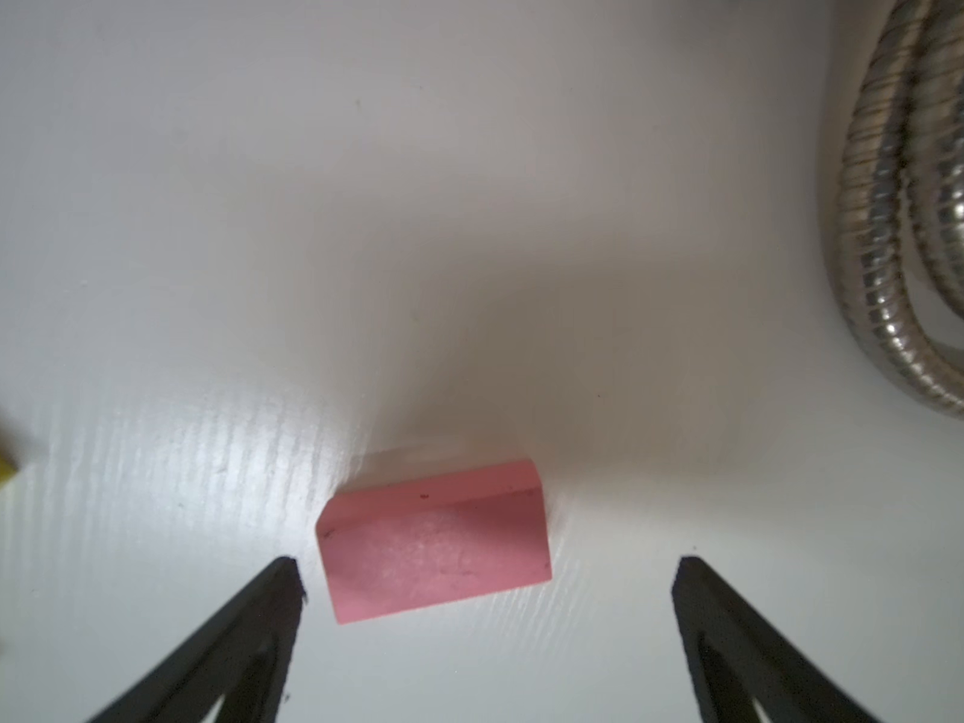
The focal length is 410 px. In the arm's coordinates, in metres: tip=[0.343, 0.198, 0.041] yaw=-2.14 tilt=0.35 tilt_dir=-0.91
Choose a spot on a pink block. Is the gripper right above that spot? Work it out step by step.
Pink block: pixel (434, 541)
Spot straight below the gripper: (474, 555)
Gap right in the image ≈ -0.010 m
Gap up in the image ≈ 0.005 m
Image right, in the arm's axes = (cos(yaw), sin(yaw)) = (cos(-2.14), sin(-2.14)) = (-0.539, -0.842)
Image up, in the arm's axes = (-sin(yaw), cos(yaw)) = (0.842, -0.539)
Move = gap right × image right + gap up × image up = -0.010 × (-0.539, -0.842) + 0.005 × (0.842, -0.539) = (0.010, 0.006) m
Goal = tip + move = (0.343, 0.198) + (0.010, 0.006) = (0.353, 0.204) m
Length of the move = √(0.010² + 0.006²) = 0.012 m
Lined up (within 0.02 m)? 0.012 < 0.02, so yes
